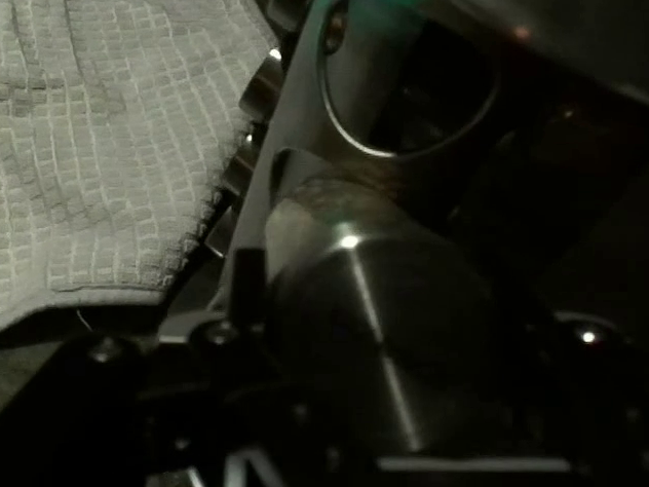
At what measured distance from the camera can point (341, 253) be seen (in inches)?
5.41

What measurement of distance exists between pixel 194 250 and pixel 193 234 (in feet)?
0.037

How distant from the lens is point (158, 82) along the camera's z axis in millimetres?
551

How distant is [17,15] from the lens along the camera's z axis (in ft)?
1.802

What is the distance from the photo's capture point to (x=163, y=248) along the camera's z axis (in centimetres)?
43.8

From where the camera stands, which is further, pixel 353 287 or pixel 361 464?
pixel 353 287

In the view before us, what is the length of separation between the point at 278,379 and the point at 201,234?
35.9 cm

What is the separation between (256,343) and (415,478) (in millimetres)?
37

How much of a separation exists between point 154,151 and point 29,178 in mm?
85

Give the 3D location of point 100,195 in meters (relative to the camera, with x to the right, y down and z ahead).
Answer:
(-0.141, -0.030, 0.460)

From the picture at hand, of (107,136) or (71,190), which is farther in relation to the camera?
(107,136)

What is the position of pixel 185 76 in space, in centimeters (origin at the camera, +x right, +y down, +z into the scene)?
(-10.5, -12.6, 55.6)

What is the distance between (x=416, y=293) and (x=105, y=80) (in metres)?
0.462

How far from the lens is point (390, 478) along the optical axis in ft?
0.321

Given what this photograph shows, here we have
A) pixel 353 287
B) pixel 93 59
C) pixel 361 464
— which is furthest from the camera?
pixel 93 59

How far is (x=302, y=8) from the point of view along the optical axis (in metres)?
0.274

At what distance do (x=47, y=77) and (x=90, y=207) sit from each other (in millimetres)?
131

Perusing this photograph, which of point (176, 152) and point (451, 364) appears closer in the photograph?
point (451, 364)

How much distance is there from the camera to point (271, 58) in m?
0.317

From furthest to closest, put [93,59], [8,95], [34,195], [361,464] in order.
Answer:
1. [93,59]
2. [8,95]
3. [34,195]
4. [361,464]

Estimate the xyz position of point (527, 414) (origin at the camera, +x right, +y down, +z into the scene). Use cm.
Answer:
(3.6, 3.1, 14.2)

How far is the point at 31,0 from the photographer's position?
562mm

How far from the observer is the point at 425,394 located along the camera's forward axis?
13.4cm
